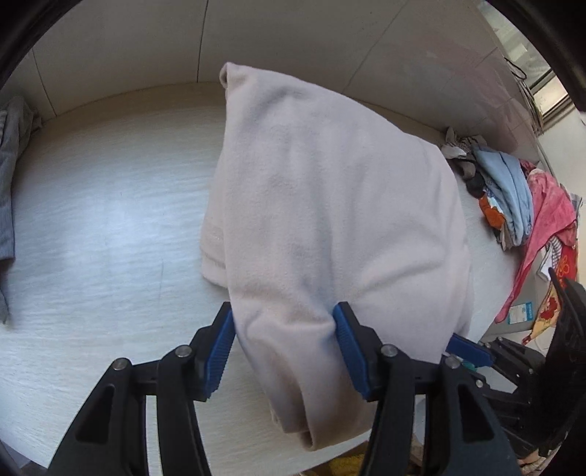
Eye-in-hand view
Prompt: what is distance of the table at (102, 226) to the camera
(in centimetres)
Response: 12.6

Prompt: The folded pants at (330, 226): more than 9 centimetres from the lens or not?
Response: yes

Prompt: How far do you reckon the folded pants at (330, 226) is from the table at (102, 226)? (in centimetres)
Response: 16.2

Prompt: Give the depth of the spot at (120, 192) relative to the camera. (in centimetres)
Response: 13.7

